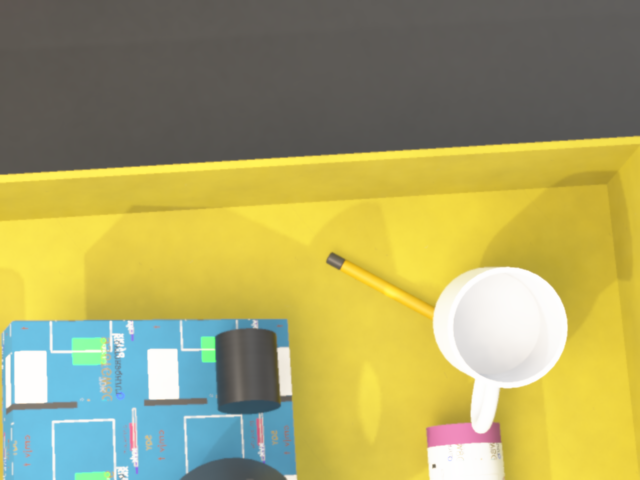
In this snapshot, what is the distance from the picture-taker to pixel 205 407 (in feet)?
3.08

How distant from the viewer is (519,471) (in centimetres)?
100.4

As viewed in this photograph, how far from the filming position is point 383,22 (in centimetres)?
108.2

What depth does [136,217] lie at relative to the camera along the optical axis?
3.429 ft

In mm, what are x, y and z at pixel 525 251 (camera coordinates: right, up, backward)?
(162, -9, -1039)

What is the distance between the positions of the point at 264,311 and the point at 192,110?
175 millimetres

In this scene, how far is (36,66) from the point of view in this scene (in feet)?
3.52

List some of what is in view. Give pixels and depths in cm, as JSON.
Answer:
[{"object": "cylinder", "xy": [247, 371], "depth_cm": 90.7}]

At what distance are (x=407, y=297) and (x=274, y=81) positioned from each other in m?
0.21

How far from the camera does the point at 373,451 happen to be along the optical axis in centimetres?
100.7

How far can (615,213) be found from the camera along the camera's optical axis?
1027 millimetres

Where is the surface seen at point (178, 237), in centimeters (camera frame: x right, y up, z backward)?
(-11.2, 0.2, -104.2)

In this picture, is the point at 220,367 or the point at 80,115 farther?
the point at 80,115

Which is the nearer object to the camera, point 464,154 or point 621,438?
point 464,154

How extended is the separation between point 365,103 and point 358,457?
0.929 ft

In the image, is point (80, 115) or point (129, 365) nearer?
point (129, 365)

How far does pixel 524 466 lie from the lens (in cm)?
100.5

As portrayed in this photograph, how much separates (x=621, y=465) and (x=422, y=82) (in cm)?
34.0
